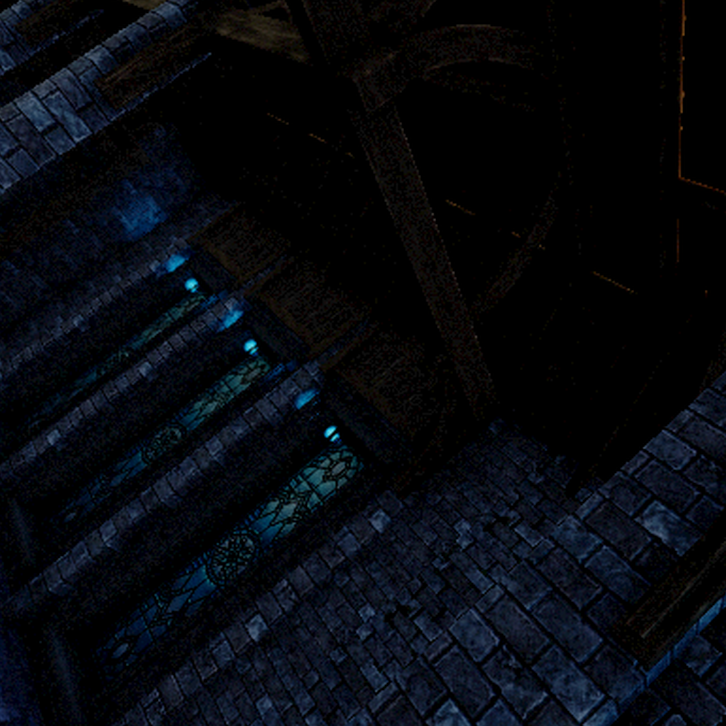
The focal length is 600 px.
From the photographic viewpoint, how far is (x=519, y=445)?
24.3ft

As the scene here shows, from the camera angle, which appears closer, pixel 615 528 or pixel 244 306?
pixel 615 528

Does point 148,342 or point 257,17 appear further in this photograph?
point 148,342

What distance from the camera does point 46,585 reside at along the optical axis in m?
8.97

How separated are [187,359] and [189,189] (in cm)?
538

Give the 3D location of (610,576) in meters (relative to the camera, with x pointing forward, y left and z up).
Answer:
(2.83, -1.26, -1.09)

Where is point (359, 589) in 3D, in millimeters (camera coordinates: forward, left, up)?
(6976, 29, -2733)

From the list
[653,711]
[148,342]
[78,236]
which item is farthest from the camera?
[78,236]

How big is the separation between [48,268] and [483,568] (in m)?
12.3

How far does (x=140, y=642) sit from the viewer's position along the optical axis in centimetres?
827

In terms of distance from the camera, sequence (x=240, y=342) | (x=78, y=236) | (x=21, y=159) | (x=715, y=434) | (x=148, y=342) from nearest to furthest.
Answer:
(x=715, y=434)
(x=21, y=159)
(x=240, y=342)
(x=148, y=342)
(x=78, y=236)

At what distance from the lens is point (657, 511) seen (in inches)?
116

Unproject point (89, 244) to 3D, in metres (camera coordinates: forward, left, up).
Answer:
(14.83, 5.95, 2.48)

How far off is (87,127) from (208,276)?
21.0ft

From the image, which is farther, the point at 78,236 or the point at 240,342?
the point at 78,236

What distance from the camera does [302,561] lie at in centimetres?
781

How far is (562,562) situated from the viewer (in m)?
2.97

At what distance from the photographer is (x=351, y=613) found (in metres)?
6.80

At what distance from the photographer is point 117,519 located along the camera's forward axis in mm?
9292

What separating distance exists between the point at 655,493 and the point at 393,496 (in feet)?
15.8

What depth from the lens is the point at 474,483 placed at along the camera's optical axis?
288 inches

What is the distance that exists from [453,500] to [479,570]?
101 cm

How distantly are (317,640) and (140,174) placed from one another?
11592 mm
